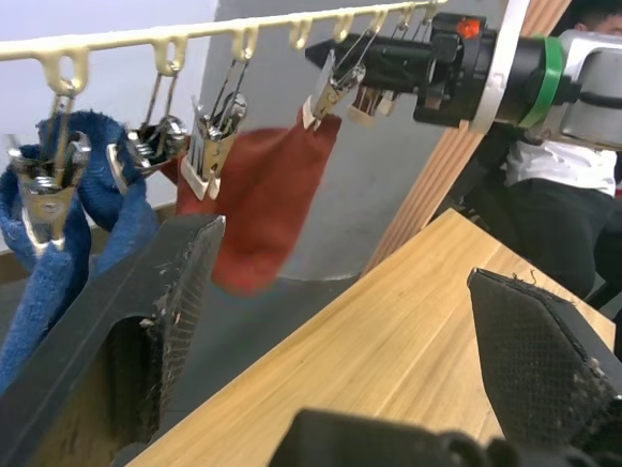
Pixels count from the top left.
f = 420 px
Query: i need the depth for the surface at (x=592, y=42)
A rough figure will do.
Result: 21 cm
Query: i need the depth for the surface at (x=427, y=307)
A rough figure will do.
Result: 45 cm
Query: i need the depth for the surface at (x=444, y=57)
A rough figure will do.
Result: 21 cm
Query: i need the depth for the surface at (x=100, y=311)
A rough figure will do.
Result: 6 cm
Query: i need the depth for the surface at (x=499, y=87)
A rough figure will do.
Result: 21 cm
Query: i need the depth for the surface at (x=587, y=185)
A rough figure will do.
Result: 93 cm
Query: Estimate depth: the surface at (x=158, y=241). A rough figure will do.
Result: 8 cm
